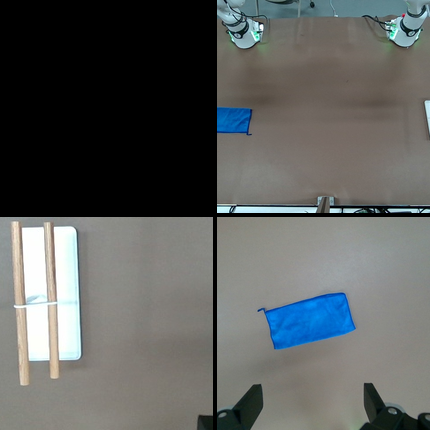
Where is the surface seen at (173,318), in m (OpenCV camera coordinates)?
(0.124, -0.009, 0.627)

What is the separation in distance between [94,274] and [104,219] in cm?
10.0

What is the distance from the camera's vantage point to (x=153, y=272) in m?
0.61

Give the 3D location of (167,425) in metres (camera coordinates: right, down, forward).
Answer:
(0.117, 0.194, 0.662)

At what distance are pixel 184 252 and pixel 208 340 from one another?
6.61 inches

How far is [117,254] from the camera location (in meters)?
0.61

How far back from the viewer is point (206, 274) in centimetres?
61.1

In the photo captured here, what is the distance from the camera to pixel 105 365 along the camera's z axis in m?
0.65

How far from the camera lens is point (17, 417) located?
0.67 m

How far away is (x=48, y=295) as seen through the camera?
573 mm

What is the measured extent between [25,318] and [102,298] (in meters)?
0.14

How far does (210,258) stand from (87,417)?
37.5 cm

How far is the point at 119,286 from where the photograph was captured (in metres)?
0.62

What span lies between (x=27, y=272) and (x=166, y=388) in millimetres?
332

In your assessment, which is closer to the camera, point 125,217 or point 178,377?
point 125,217

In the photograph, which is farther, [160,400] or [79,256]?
[160,400]

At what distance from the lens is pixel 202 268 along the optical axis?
2.001 feet

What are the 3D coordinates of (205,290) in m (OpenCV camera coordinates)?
(0.181, -0.060, 0.616)

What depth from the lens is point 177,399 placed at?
2.142 feet

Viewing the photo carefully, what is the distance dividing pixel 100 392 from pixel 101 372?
40 millimetres

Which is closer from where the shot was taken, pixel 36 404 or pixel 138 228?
pixel 138 228
